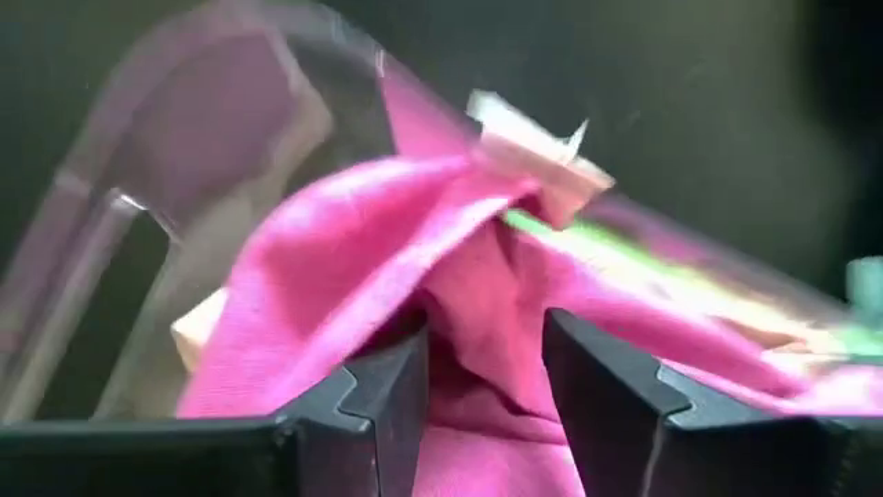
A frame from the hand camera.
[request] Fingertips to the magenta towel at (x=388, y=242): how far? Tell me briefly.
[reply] 3.2 centimetres in a straight line.
